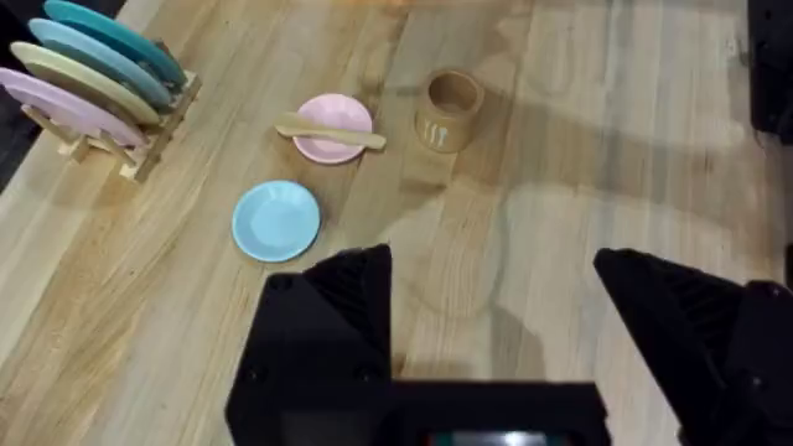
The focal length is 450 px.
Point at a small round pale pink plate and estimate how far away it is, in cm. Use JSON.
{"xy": [335, 110], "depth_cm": 45.6}
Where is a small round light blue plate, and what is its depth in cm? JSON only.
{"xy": [276, 211], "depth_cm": 42.0}
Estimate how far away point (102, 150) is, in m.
0.445
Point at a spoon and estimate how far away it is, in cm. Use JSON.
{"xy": [293, 125], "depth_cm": 43.8}
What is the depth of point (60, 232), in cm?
41.3
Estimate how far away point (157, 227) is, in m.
0.416
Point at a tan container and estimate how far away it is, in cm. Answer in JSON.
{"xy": [452, 92], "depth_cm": 42.8}
